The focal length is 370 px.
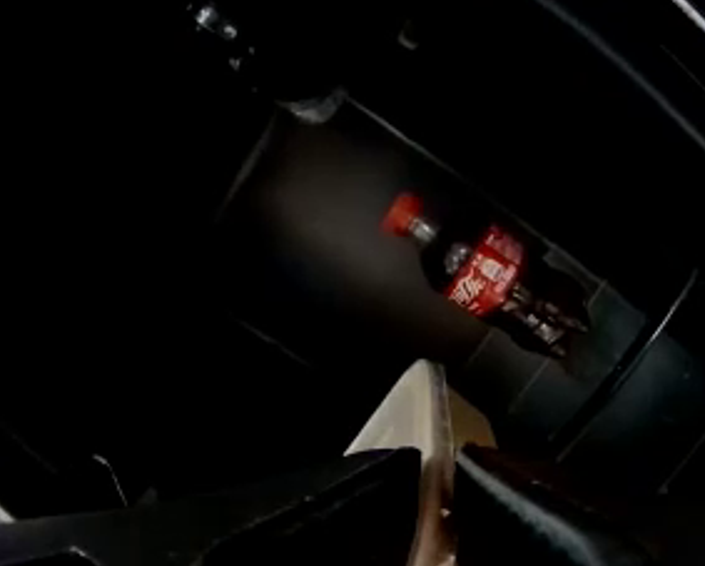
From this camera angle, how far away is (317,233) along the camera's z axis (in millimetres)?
439

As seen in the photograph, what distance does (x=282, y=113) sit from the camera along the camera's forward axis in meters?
0.42

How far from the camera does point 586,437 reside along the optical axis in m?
0.25

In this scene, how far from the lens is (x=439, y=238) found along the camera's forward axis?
0.24m

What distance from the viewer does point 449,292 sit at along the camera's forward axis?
0.25 meters

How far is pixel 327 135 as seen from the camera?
413 mm

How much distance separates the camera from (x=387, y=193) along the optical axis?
0.41 metres

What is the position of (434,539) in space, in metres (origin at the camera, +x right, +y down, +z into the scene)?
(0.021, 0.075, 0.097)

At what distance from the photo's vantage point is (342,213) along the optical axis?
1.403ft

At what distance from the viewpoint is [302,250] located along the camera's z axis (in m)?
0.45
